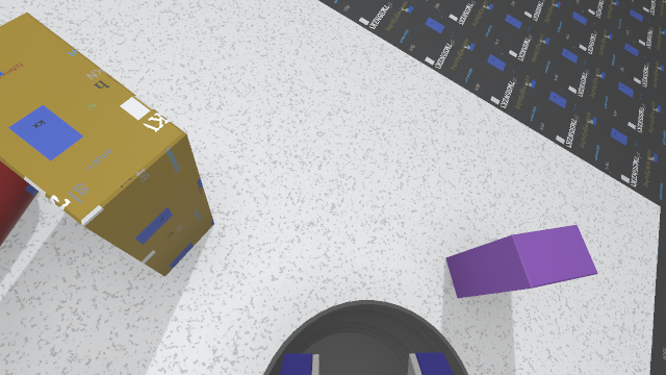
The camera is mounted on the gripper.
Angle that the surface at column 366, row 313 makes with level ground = 73 deg
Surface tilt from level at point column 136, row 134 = 0 deg
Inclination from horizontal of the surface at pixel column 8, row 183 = 70 deg
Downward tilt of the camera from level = 65 deg
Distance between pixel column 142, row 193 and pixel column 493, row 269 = 168 millimeters
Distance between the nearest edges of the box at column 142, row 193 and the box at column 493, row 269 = 146 millimeters
